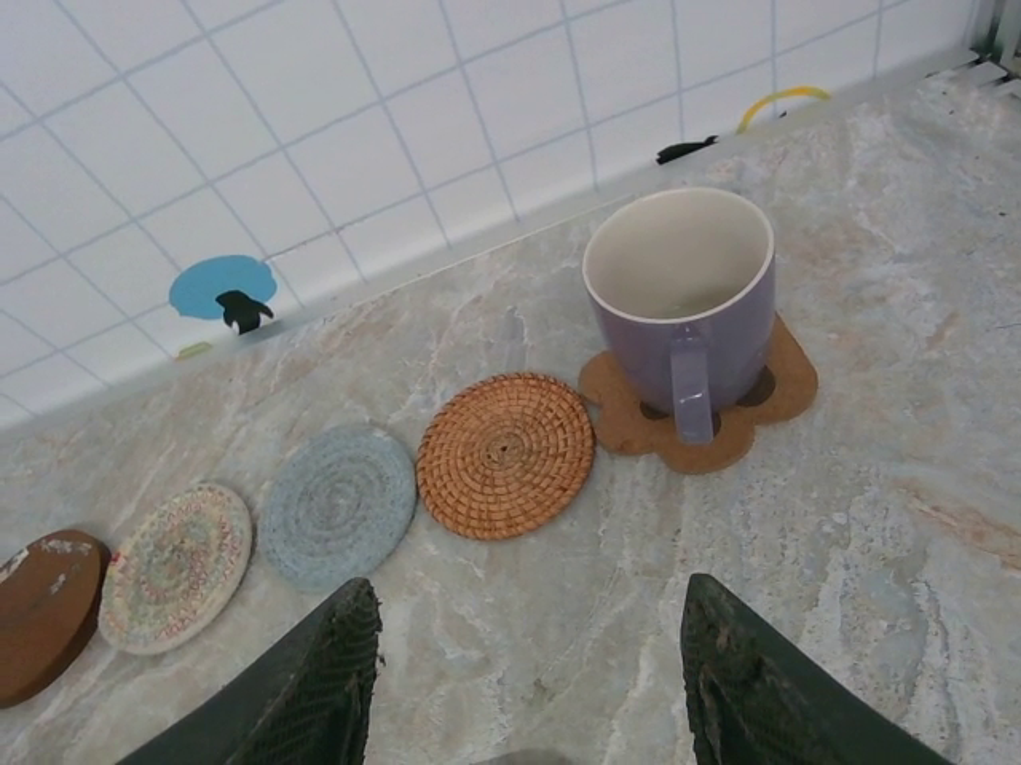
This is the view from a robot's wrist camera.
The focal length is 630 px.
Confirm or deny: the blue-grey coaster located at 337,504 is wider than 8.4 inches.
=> Nope
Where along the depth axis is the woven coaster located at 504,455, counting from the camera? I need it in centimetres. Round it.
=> I'd say 36 centimetres.
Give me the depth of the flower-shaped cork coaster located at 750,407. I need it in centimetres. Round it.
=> It's roughly 32 centimetres from the lens.
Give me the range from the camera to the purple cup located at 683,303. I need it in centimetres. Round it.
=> Depth: 36 centimetres.
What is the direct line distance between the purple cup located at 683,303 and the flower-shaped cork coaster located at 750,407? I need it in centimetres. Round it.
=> About 7 centimetres.
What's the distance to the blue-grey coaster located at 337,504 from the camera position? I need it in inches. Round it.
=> Estimated at 15 inches.
